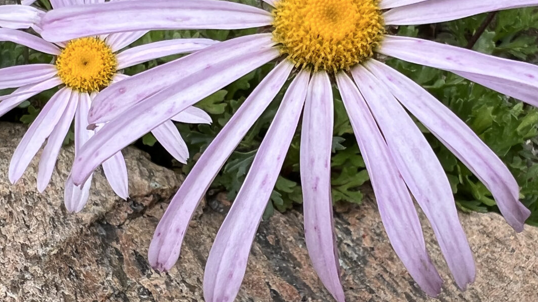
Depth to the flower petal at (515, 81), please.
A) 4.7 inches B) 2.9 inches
A)
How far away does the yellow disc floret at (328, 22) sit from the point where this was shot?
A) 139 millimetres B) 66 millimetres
A)
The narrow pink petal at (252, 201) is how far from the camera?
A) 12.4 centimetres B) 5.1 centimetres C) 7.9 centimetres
A)
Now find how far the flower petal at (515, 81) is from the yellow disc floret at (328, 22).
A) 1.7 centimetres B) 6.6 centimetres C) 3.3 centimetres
C)
